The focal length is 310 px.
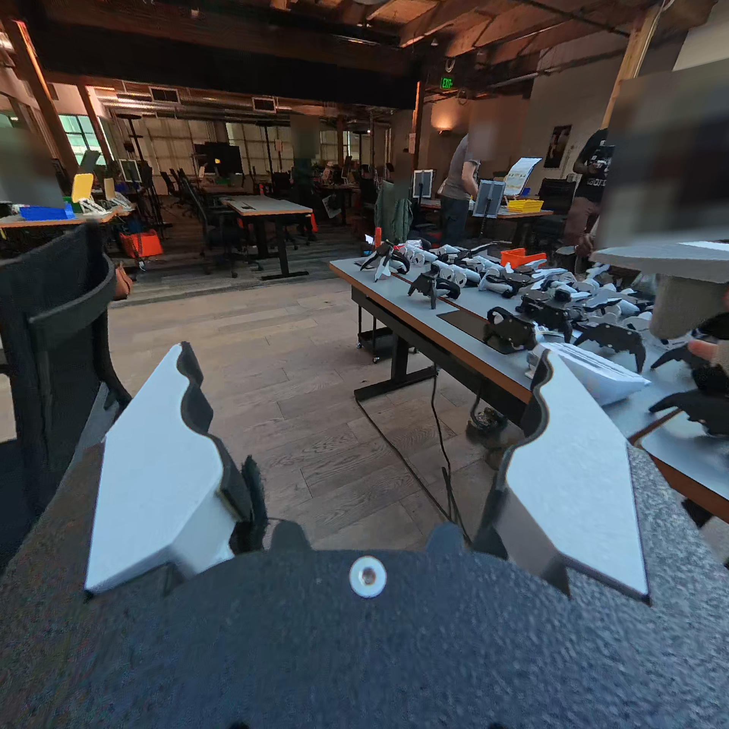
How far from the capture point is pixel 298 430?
1.541 metres

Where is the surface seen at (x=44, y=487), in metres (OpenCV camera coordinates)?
(-0.476, 0.183, 0.455)

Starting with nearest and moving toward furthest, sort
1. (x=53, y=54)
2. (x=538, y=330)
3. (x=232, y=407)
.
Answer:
1. (x=538, y=330)
2. (x=232, y=407)
3. (x=53, y=54)

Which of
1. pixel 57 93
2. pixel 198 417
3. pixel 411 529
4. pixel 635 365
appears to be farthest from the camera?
pixel 57 93

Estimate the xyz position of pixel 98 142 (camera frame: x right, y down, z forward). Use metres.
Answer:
(-4.279, -3.564, 4.920)

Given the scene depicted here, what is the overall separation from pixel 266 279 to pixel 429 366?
97.77 inches

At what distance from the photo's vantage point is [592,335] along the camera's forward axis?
0.691 metres

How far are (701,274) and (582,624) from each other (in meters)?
0.212

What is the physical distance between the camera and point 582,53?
4.804 meters

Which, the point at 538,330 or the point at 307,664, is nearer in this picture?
the point at 307,664

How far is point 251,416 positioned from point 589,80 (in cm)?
708.6

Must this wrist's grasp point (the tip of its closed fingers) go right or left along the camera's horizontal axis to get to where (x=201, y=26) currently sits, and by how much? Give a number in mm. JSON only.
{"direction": "left", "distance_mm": 2468}

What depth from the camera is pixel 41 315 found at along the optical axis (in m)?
0.384

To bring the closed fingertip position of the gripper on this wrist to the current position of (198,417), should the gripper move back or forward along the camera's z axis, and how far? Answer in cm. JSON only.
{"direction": "back", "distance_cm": 5.8}

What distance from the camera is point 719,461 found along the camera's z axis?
1.448 feet

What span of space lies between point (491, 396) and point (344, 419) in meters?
0.981

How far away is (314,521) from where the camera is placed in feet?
3.752

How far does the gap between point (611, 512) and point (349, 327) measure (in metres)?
2.516

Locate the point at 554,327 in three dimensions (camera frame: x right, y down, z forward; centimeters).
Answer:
(46.2, -9.1, 74.3)

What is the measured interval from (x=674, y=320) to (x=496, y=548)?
0.202 m

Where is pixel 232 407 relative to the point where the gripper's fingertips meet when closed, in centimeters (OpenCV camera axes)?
(-72.7, 25.1, 153.4)

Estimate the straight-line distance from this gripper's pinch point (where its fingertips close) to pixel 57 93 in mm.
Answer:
7580

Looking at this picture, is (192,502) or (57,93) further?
(57,93)

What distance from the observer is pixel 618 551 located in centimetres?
5.7

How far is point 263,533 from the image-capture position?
1.061 metres

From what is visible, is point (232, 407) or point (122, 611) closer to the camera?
point (122, 611)

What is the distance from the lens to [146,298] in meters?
3.063
